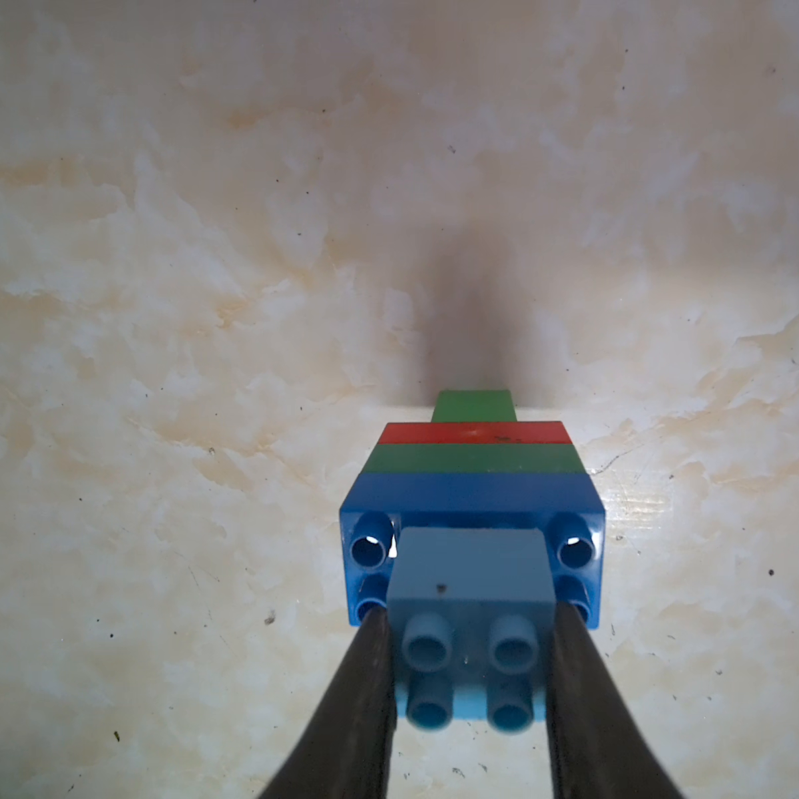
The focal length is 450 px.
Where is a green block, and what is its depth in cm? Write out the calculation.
Position in the image: (459, 406)
Endpoints: (435, 406), (513, 406)
Span in pixels = 513 − 435 = 78 px
Physical span ≈ 3.2 cm
Distance = focal length × physical span / span in pixels = 450 × 3.2 / 78 = 18.5 cm
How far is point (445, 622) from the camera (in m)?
0.083
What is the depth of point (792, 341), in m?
0.189
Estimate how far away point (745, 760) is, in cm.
24.3
